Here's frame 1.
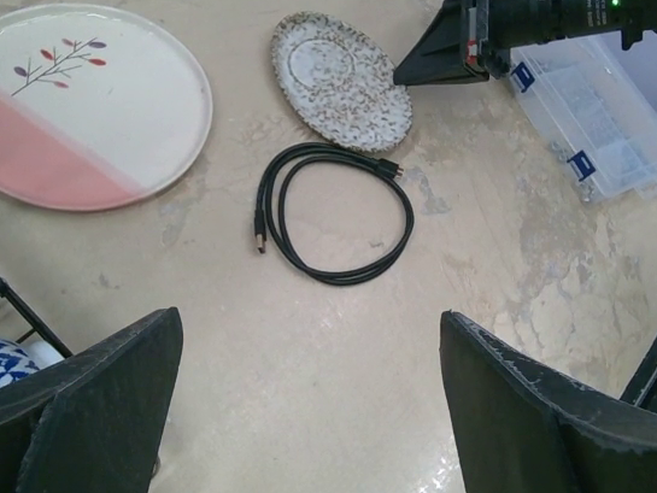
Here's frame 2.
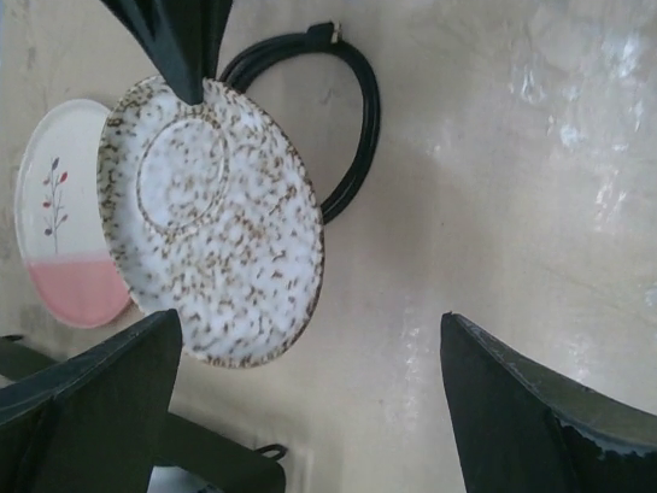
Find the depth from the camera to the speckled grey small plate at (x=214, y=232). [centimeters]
25.3 centimetres
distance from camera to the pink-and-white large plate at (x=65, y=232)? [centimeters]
49.7 centimetres
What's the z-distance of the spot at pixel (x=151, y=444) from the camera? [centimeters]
12.4 centimetres
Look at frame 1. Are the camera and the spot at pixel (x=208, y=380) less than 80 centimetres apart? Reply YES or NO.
YES
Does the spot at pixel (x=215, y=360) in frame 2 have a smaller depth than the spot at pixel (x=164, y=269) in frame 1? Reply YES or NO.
YES
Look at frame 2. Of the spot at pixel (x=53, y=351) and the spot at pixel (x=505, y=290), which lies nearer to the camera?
the spot at pixel (x=505, y=290)
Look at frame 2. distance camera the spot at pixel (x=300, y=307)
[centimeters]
21.7 centimetres
